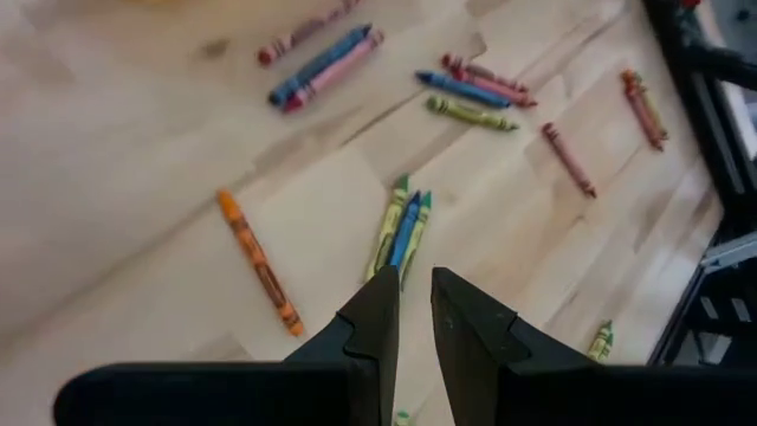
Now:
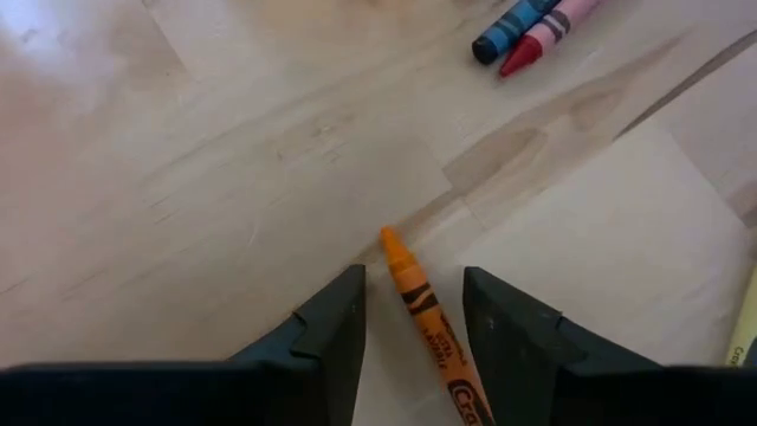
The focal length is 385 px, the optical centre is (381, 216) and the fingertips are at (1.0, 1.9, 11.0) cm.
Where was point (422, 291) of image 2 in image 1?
[240, 220]
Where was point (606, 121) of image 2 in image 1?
[332, 140]
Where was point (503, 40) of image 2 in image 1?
[283, 95]
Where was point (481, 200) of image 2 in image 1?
[271, 176]
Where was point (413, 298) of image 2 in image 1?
[236, 224]
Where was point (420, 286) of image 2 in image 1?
[239, 218]
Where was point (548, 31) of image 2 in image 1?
[304, 93]
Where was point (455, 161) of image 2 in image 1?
[259, 155]
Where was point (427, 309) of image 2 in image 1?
[244, 230]
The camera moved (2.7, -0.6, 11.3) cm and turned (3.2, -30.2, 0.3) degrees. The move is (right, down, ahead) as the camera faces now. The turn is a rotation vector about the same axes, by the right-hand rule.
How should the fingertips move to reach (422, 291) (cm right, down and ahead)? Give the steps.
Match in image 1: (240, 220)
Lens distortion: small
Corrected for the turn = (240, 220) rotated by (-3.2, 30.2, -0.3) degrees = (450, 242)
Parallax in y = 242 - 291 = -49 px
Pixels from centre = 242 - 216 = 26 px
Depth = (focal length × move down - pixels from centre × move ahead) / parallax = (385 × (-0.6) - 26 × 11.3) / (-49) = (-231 - 293.8) / (-49) = -524.8 / (-49) = 10.7 cm
Right of the camera = (x - centre x) × depth / focal length = (422 - 381) × 10.7 / 385 = 1.1 cm
Down from the camera = (y - centre y) × depth / focal length = (291 - 216) × 10.7 / 385 = 2.1 cm
From the fingertips = (right, down, depth) - fingertips = (1.1, 2.1, 10.7) - (1.0, 1.9, 11.0) = (0.1, 0.2, -0.3) cm
Would closing now pinch that exact spot? yes
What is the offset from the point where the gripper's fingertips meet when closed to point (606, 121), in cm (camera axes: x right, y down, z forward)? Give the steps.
Match in image 1: (332, 140)
Lens distortion: too large to triangulate
Estimated depth ≈ 11.5 cm
Right of the camera = (x - centre x) × depth / focal length = (606 - 381) × 11.5 / 385 = 6.7 cm
Down from the camera = (y - centre y) × depth / focal length = (121 - 216) × 11.5 / 385 = -2.8 cm
From the fingertips = (right, down, depth) - fingertips = (6.7, -2.8, 11.5) - (1.0, 1.9, 11.0) = (5.7, -4.7, 0.5) cm
Would closing now pinch that exact spot? no
